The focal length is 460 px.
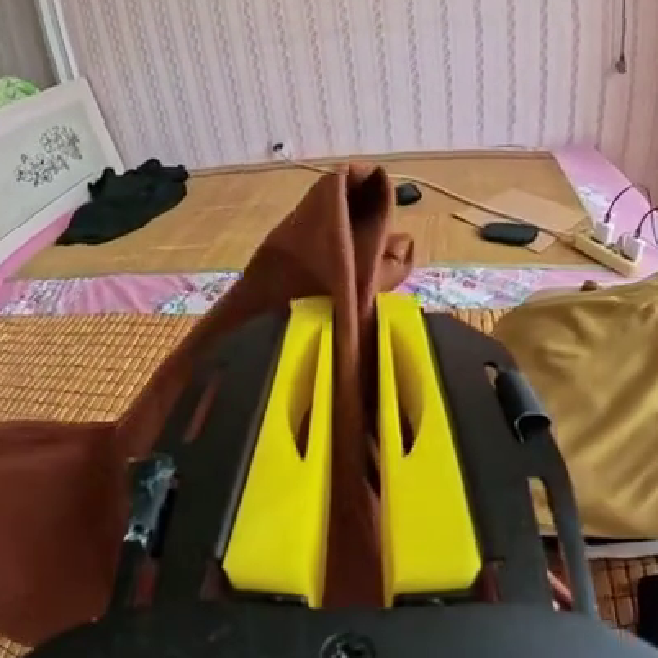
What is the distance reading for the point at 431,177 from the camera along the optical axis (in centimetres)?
163.0

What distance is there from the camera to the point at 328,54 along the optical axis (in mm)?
1756

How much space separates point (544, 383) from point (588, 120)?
1738 mm

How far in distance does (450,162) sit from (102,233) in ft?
4.647

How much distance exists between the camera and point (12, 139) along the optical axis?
1597 mm

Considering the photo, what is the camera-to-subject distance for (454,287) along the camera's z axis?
1.075 m

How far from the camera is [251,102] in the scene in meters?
1.957

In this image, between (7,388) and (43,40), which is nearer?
(7,388)

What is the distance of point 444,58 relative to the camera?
64.92 inches

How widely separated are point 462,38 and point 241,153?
3.802 feet

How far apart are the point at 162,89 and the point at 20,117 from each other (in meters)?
0.694

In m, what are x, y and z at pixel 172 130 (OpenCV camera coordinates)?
(-0.798, -0.989, 2.108)

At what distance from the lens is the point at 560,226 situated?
3.960 ft

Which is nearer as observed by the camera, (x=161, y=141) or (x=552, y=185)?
(x=552, y=185)

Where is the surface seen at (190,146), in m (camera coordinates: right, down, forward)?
(-0.707, -0.910, 2.147)

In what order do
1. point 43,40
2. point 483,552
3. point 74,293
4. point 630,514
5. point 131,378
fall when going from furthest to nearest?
point 43,40
point 74,293
point 131,378
point 630,514
point 483,552

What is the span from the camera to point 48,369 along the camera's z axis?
105.8 centimetres

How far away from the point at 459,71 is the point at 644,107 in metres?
0.835

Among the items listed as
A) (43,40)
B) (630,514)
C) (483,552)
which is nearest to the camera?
(483,552)

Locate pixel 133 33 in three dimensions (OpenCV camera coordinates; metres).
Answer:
(-0.954, -1.388, 1.807)

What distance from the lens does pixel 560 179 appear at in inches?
58.08

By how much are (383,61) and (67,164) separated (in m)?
1.516

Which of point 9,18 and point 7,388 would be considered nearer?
point 7,388
